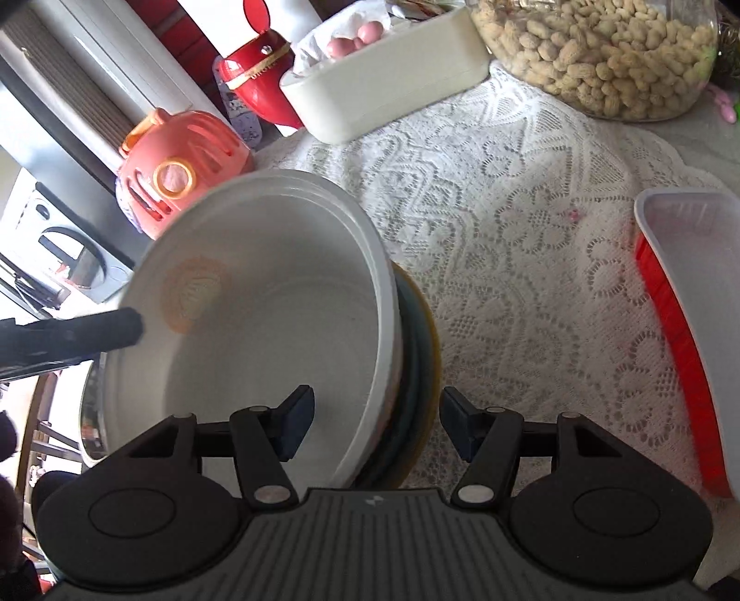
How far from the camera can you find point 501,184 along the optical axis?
24.2 cm

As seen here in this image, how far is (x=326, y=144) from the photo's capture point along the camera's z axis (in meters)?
0.395

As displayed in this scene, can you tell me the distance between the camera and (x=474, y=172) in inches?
10.30

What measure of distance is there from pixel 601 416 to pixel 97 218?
1.872 m

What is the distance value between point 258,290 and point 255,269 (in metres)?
0.010

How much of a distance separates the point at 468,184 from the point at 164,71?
1563 mm

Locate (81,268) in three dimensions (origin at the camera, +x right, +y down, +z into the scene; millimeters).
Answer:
(-1678, -245, 1436)

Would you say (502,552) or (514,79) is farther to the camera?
(514,79)

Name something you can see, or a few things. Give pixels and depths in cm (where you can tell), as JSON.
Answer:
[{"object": "white bowl", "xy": [259, 324], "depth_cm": 15.4}, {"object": "clear lidded red container", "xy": [689, 324]}, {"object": "dark bowl", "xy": [419, 370]}]

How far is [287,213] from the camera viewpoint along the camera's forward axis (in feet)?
0.421

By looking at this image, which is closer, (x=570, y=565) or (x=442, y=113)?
(x=570, y=565)

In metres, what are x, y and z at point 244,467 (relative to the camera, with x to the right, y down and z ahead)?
(-0.027, 0.032, 0.063)

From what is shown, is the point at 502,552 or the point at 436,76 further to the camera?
the point at 436,76

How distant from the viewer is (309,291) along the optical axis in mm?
149

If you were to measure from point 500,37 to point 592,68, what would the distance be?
0.089 meters

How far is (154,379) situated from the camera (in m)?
0.136

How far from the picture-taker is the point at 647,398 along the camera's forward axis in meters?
0.128

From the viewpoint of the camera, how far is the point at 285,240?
13.8cm
